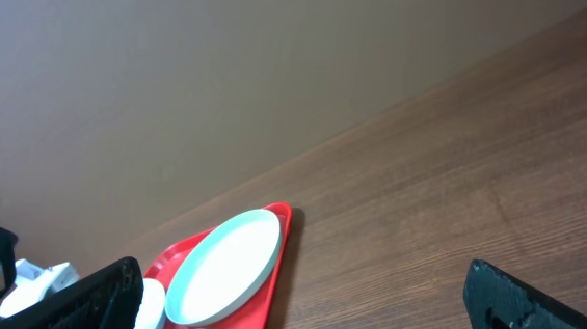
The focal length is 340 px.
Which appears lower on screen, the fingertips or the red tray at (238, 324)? The red tray at (238, 324)
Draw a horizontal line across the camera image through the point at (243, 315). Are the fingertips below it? No
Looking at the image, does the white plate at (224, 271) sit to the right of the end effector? No
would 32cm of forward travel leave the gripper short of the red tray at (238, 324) No
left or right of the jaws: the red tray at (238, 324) Left
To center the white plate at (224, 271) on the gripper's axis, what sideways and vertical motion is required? Left 10.9cm and down 26.8cm
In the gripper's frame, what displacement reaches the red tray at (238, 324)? Left 7.1cm, down 24.9cm and forward 18.0cm
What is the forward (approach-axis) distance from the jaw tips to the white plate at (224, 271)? Approx. 27.6cm
